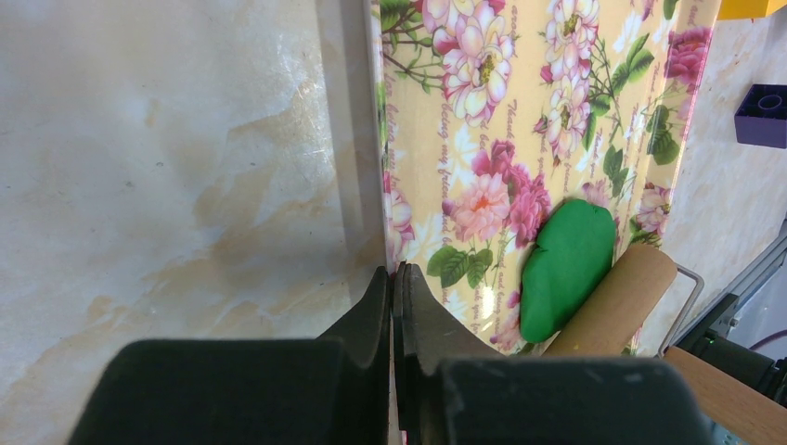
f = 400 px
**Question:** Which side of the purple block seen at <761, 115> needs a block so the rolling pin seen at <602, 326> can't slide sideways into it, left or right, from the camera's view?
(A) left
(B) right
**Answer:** A

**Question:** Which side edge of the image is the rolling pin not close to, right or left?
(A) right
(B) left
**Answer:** B

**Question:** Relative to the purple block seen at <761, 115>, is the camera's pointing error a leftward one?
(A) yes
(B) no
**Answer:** A

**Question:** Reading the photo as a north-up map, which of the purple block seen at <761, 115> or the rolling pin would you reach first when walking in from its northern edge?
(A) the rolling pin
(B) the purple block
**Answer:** B

